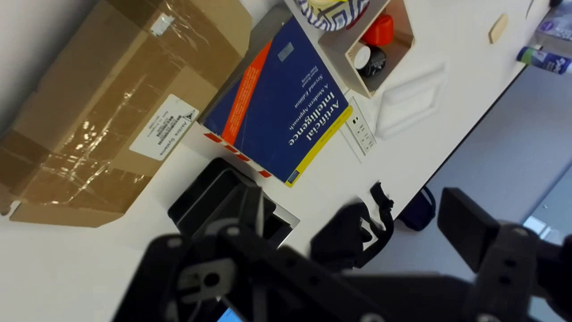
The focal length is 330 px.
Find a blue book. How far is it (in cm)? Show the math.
Position in the image: (280, 110)
Endpoints: (243, 153), (316, 52)
Span in the image = sqrt((316 - 243)^2 + (153 - 52)^2) = 125 px
Physical span ≈ 18.0 cm
Depth = focal length * physical span / span in the image = 330 * 18.0 / 125 = 47.5 cm
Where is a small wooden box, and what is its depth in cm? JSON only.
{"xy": [338, 41], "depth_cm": 49.7}
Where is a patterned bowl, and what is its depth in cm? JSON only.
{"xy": [330, 16], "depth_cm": 47.8}
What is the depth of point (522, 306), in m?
0.074
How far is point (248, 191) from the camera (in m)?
0.149
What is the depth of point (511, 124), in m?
2.764
